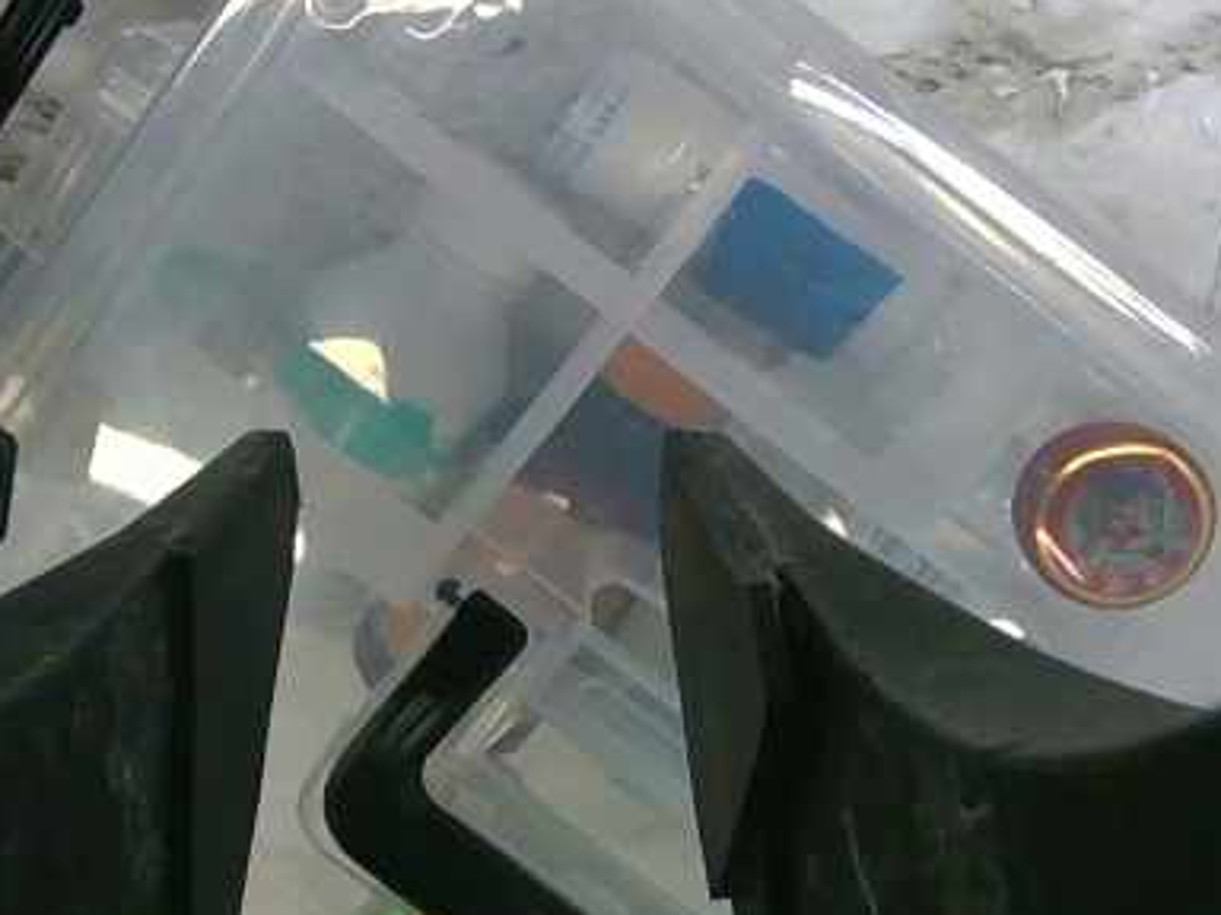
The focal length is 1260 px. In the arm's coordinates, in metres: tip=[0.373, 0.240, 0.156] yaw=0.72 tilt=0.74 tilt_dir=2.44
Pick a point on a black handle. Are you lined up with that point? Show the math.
Black handle: pixel (395, 833)
Spot straight below the gripper: (487, 437)
Offset right in the picture ≈ -0.013 m
Offset up in the picture ≈ -0.054 m
Picture right, in the arm's axes = (cos(yaw), sin(yaw)) = (cos(0.72), sin(0.72)) = (0.752, 0.659)
Picture up, in the arm's axes = (-sin(yaw), cos(yaw)) = (-0.659, 0.752)
Move = offset right · picture right + offset up · picture up = -0.013 · (0.752, 0.659) + (-0.054) · (-0.659, 0.752) = (0.026, -0.049) m
Goal = tip + move = (0.373, 0.240) + (0.026, -0.049) = (0.399, 0.191) m
Length of the move = √(0.026² + (-0.049)²) = 0.055 m
Lined up (within 0.02 m)? 0.055 ≥ 0.02, so no
